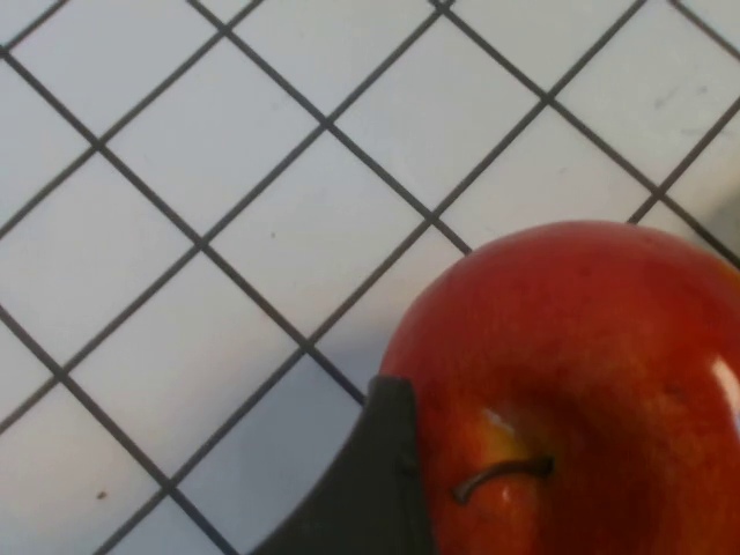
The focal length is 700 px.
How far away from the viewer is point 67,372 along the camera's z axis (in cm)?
16.3

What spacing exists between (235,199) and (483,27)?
0.077 meters

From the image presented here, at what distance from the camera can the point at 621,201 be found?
17.0 cm

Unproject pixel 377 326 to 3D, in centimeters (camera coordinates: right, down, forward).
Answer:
(0.3, 0.9, 16.5)

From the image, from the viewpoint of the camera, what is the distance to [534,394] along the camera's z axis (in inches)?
4.17

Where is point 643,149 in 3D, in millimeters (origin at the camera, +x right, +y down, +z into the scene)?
(68, -34, 173)

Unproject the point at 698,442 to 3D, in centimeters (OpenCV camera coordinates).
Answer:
(4.4, 2.1, 9.4)

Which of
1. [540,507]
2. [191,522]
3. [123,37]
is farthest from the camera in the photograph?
[123,37]

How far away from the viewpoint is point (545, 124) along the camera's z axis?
174 mm

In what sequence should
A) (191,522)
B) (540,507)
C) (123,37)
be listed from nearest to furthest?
(540,507), (191,522), (123,37)

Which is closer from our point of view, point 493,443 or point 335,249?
point 493,443

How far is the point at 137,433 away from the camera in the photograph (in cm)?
16.1

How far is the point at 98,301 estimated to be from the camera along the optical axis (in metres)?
0.166

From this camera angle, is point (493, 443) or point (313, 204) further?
point (313, 204)

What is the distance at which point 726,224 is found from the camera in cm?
17.0

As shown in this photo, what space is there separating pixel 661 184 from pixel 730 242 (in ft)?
0.069

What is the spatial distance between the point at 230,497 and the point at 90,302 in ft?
0.185

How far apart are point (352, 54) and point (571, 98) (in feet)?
0.184

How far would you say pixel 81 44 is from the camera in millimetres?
178

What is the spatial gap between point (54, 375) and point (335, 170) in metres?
0.082

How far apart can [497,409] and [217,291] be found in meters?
0.082

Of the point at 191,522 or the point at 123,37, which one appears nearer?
the point at 191,522

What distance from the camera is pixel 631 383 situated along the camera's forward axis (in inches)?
3.86
